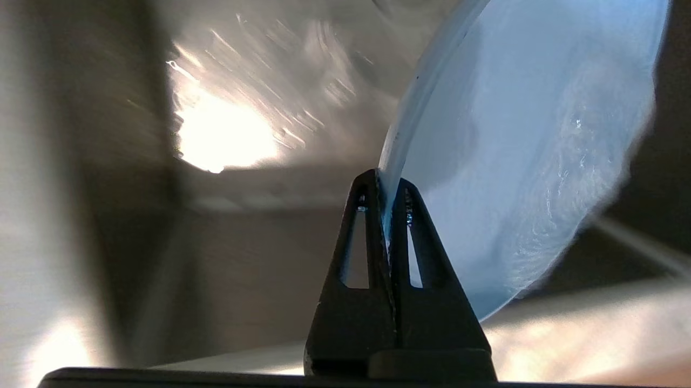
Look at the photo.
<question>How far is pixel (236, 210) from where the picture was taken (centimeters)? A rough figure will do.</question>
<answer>about 38 cm</answer>
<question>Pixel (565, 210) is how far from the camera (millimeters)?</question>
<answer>about 194 mm</answer>
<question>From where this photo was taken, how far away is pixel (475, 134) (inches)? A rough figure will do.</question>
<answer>about 6 in</answer>
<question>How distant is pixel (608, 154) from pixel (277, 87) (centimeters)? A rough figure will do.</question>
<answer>about 29 cm</answer>
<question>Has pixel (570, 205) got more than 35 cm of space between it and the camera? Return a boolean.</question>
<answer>false</answer>
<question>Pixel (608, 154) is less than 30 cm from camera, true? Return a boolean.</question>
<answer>true</answer>
